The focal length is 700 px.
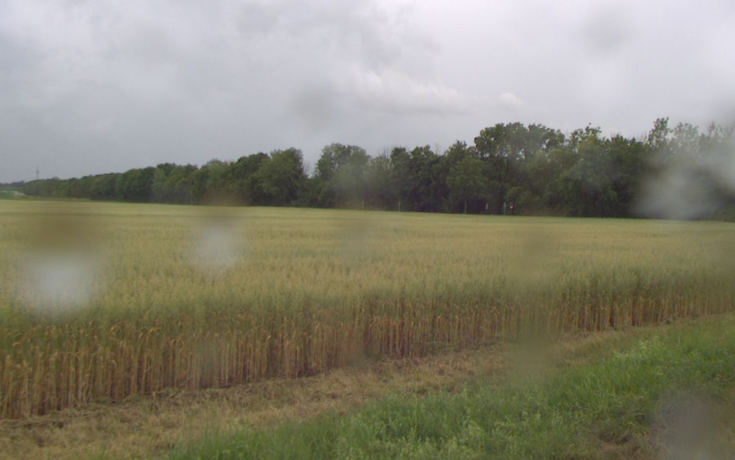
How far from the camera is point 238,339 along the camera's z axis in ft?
24.8

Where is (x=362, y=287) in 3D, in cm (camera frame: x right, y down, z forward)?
(-5, 68, 875)

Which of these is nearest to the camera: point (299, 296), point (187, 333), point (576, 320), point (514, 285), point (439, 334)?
point (187, 333)

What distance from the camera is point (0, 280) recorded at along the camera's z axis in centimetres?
783

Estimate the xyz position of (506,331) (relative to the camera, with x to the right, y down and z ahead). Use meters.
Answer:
(1.96, 1.37, 9.77)

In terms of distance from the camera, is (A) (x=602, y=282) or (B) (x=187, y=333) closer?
(B) (x=187, y=333)

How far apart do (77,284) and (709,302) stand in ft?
37.3

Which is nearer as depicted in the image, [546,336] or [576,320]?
[546,336]

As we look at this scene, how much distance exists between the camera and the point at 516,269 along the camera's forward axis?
11428mm

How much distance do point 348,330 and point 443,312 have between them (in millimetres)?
1553

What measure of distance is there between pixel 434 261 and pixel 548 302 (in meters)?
1.99

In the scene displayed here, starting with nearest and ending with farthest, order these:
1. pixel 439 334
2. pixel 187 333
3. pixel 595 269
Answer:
pixel 187 333 < pixel 439 334 < pixel 595 269

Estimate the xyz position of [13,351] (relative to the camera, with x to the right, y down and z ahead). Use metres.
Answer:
(-3.15, 1.05, 6.33)

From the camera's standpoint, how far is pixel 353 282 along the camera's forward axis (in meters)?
8.89

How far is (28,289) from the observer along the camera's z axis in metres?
7.13

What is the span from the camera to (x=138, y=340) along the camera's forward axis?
693 centimetres

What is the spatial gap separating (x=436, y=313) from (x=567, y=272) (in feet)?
9.64

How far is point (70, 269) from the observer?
9250 mm

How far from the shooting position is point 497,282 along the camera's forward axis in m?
9.94

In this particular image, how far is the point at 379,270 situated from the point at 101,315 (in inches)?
192

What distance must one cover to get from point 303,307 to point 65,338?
2.71m

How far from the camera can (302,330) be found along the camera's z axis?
26.3 ft

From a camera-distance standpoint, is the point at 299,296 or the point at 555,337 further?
the point at 555,337
